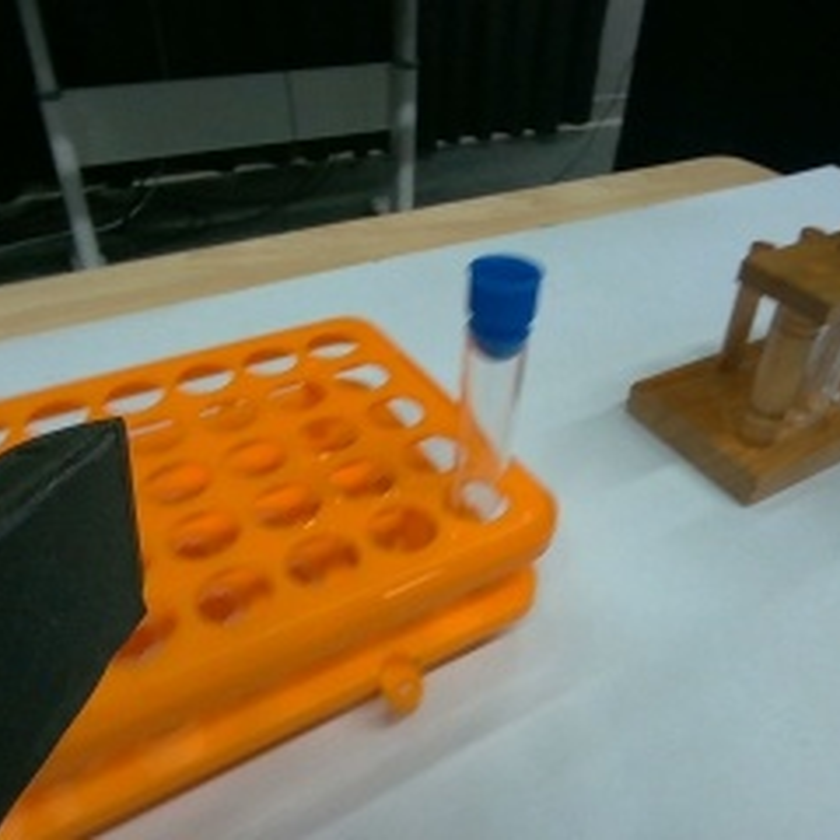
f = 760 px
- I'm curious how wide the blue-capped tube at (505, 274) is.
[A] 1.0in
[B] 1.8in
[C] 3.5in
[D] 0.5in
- [D] 0.5in
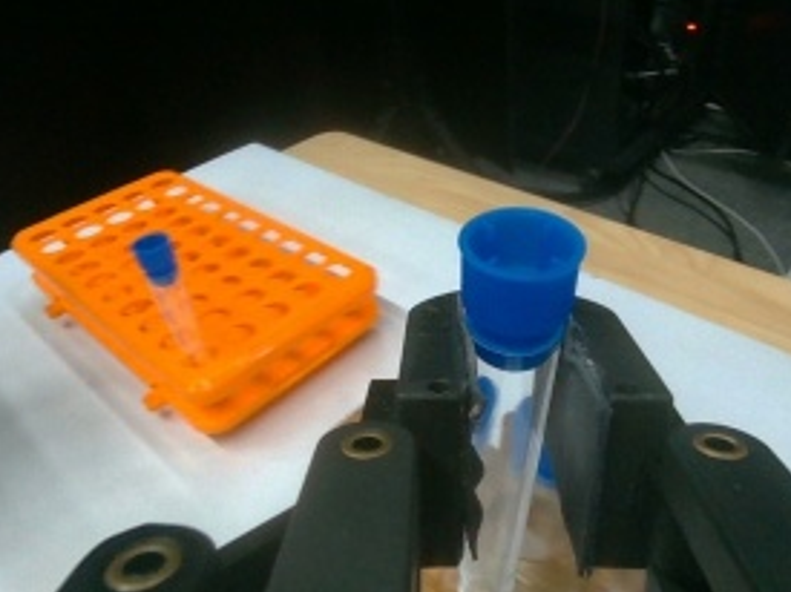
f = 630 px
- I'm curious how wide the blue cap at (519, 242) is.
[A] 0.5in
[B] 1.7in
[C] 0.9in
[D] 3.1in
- [A] 0.5in
